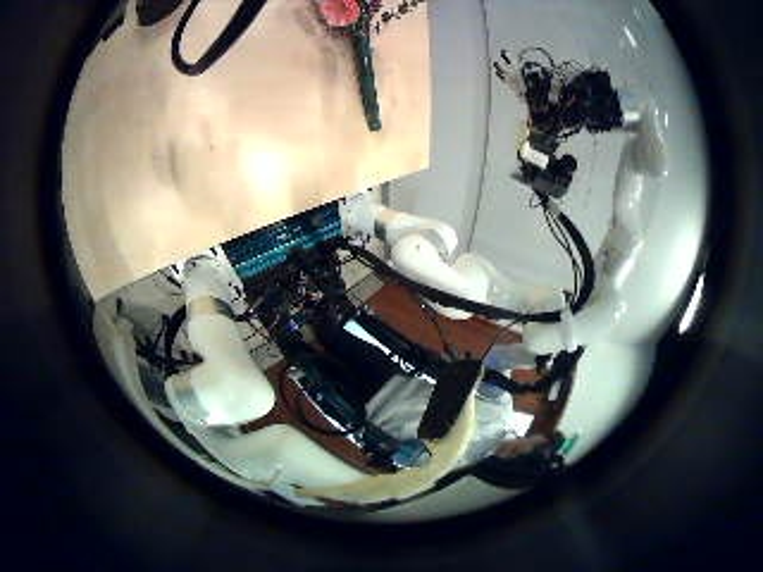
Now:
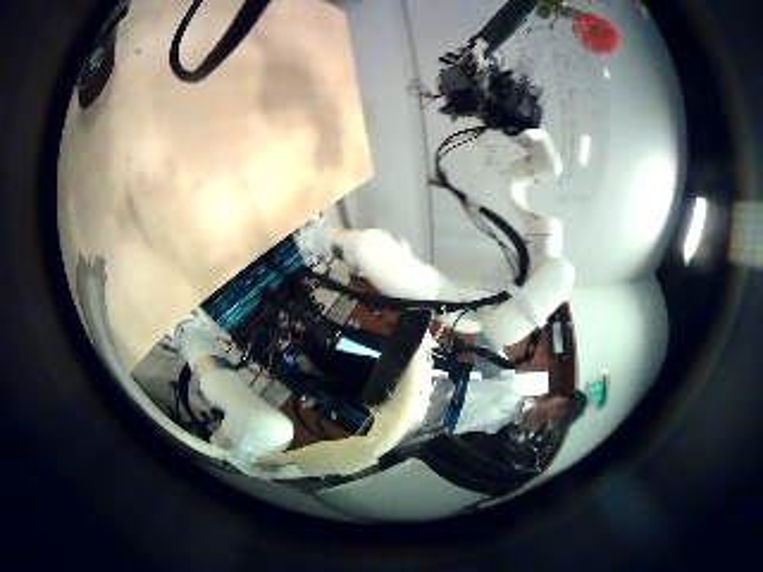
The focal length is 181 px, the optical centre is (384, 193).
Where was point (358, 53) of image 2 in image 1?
[431, 45]
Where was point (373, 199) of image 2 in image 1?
[418, 193]
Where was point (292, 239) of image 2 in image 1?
[335, 206]
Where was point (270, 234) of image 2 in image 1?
[311, 197]
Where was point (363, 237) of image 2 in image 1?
[410, 219]
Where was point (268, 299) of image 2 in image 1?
[294, 259]
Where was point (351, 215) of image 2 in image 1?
[393, 205]
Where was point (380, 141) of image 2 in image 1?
[438, 136]
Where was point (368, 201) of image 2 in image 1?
[413, 194]
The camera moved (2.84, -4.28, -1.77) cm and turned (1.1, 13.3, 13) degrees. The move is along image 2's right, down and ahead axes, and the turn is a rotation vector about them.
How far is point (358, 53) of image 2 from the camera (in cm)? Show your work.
Match in image 1: (431, 45)
Lens distortion: too large to triangulate
Estimated depth ≈ 102.5 cm
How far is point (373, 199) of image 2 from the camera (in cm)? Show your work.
Match in image 1: (418, 193)
Lens distortion: small
Corrected for the turn = (418, 193) rotated by (-1.1, -13.3, -13) degrees = (375, 194)
Disparity in y = 194 − 199 = -5 px, too small to triangulate
Estimated depth ≈ 145.4 cm
